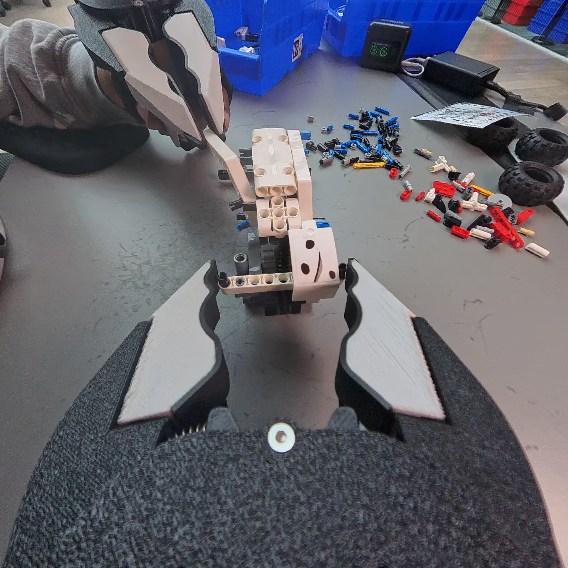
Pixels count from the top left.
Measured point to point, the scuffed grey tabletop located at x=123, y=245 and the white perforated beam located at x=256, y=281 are 15.9 cm apart.
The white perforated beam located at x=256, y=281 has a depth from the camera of 13.4 cm.
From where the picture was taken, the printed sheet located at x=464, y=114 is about 32.9 cm away.
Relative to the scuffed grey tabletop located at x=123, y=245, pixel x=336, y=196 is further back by 4.8 cm.
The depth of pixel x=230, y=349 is 17.3 cm.
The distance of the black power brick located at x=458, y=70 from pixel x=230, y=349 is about 57.9 cm.
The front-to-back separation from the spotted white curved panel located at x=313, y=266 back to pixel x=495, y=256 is 10.7 cm.
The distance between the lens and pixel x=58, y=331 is 17.4 cm.
